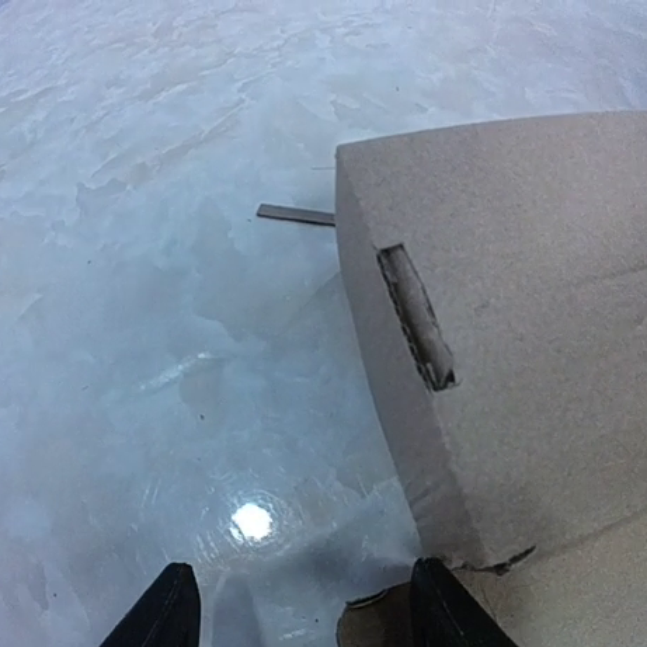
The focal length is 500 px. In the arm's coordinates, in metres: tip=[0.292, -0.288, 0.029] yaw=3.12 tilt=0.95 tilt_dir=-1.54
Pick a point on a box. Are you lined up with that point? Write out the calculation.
Box: pixel (542, 270)
Going straight down, the gripper lands at: (308, 583)
Error right in the picture ≈ 0.050 m
Error up in the picture ≈ 0.053 m
Picture right, in the arm's axes = (cos(yaw), sin(yaw)) = (cos(3.12), sin(3.12)) = (-1.000, 0.022)
Picture up, in the arm's axes = (-sin(yaw), cos(yaw)) = (-0.022, -1.000)
Move = error right × picture right + error up × picture up = 0.050 × (-1.000, 0.022) + 0.053 × (-0.022, -1.000) = (-0.051, -0.052) m
Target = tip + move = (0.292, -0.288) + (-0.051, -0.052) = (0.241, -0.340) m
Distance to move = √((-0.051)² + (-0.052)²) = 0.073 m
Lined up (within 0.02 m)? 0.073 ≥ 0.02, so no
